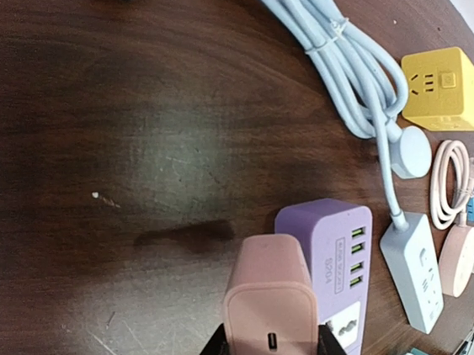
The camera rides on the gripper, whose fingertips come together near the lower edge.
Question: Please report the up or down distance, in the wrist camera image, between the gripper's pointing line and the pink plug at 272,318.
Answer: 2.3 cm up.

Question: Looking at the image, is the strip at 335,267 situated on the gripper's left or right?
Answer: Right.

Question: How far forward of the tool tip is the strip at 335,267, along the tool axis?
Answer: 5.3 cm.

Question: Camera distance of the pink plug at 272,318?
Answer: 7.5 cm.

